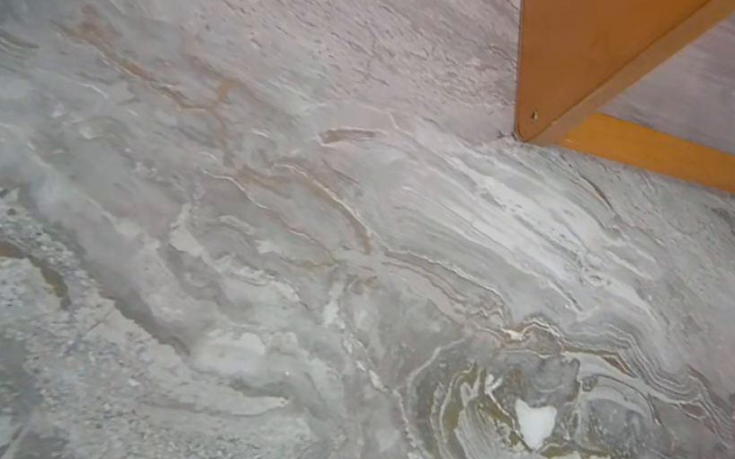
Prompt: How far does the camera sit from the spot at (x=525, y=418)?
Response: Looking through the camera, the spot at (x=525, y=418) is about 10.6 inches away.

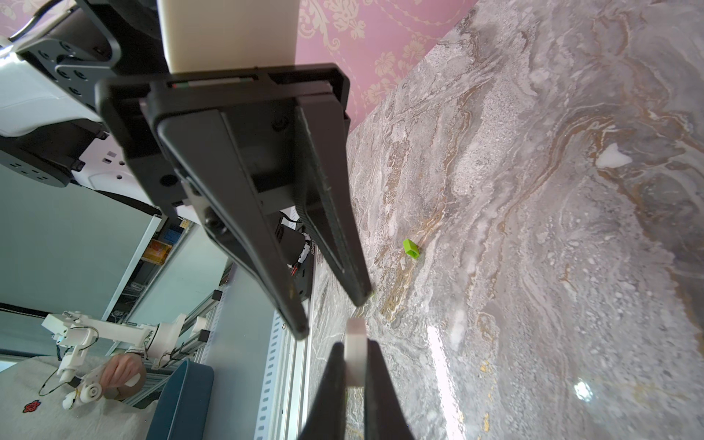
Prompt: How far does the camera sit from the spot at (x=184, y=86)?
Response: Looking through the camera, the spot at (x=184, y=86) is about 3.8 inches away.

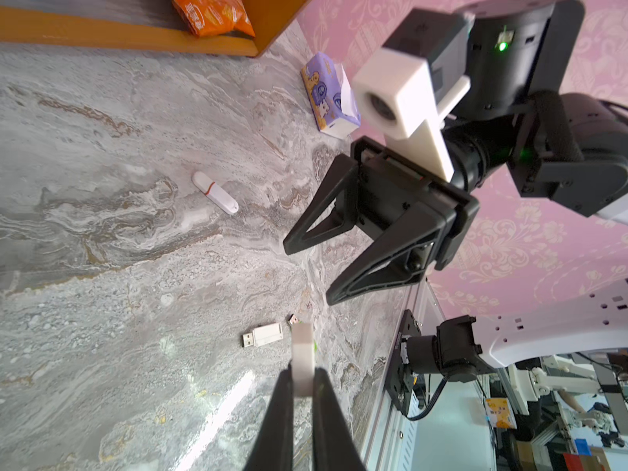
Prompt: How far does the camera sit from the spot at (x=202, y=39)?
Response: Looking through the camera, the spot at (x=202, y=39) is about 12.4 inches away.

